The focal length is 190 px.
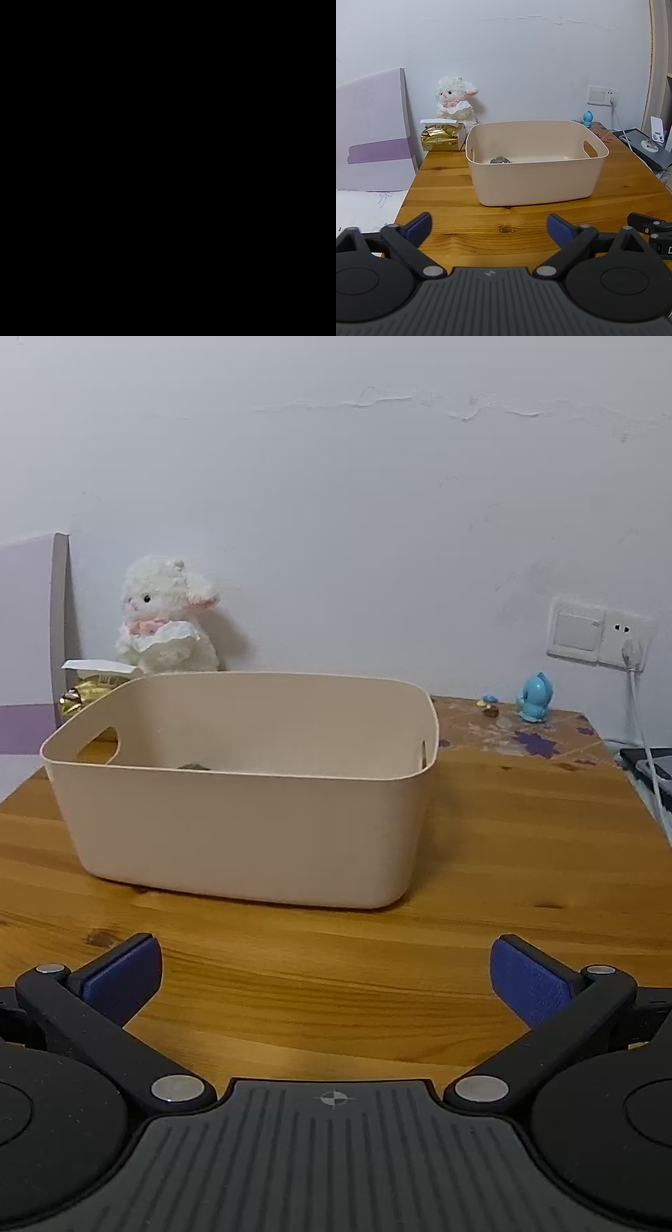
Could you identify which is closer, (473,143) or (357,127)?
(473,143)

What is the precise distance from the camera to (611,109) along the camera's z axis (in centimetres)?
80.6

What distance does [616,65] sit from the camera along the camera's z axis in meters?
0.684

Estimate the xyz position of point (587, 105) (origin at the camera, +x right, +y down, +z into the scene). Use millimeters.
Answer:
(383, -285, 792)

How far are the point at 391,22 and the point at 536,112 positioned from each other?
0.740 meters

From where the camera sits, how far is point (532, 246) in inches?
12.63

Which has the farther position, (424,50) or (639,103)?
(639,103)

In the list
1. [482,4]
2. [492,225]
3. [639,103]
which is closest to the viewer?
[492,225]

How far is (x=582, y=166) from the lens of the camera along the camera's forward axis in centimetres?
34.2

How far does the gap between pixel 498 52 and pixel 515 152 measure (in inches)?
16.56

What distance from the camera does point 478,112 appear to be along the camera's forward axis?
785mm

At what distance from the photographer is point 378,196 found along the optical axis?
778 millimetres

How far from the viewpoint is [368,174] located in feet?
2.483

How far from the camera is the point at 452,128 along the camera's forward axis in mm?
604

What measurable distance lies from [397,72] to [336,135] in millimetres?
450

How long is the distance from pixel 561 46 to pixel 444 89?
494 mm

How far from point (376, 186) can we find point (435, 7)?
0.843m

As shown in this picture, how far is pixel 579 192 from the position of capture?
389 mm

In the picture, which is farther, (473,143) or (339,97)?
(339,97)

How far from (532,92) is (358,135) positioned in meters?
0.787

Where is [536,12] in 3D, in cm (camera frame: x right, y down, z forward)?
(14.0, -59.9, 56.2)

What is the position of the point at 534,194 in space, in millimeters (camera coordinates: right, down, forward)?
(61, 52, 376)

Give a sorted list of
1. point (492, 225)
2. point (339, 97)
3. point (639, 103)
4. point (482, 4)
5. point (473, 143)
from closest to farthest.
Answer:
point (492, 225)
point (473, 143)
point (482, 4)
point (339, 97)
point (639, 103)
